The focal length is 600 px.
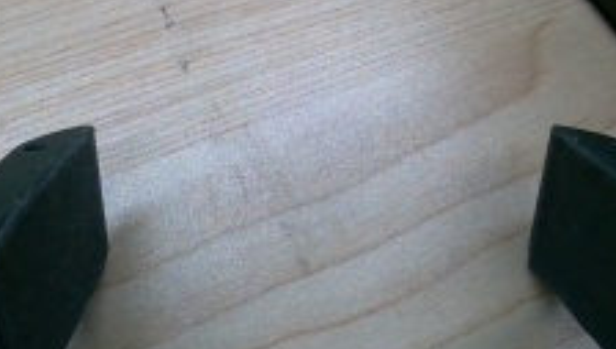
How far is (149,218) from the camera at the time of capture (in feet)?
0.337

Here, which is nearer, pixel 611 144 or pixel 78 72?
pixel 611 144

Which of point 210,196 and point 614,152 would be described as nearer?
point 614,152

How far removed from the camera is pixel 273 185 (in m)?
0.106

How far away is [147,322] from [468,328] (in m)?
0.052

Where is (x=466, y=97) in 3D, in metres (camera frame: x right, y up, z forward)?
(0.030, 0.015, 0.116)

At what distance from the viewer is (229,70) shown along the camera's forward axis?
117 millimetres

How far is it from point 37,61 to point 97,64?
0.012 m

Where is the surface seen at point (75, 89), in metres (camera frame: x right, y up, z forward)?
(-0.045, 0.016, 0.113)

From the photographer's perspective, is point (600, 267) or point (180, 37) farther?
point (180, 37)

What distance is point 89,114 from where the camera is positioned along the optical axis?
111mm

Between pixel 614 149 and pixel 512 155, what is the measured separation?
2.8 centimetres

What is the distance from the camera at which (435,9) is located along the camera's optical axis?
12.5 centimetres

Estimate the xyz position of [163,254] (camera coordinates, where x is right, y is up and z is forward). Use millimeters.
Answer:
(-25, -14, 100)

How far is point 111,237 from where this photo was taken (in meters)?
0.101

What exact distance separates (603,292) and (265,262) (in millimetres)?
50

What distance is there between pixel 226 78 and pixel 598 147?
0.216ft

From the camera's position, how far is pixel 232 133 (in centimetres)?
11.1

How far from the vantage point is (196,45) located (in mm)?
119

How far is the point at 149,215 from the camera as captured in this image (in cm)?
10.3

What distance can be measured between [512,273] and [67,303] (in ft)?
0.232
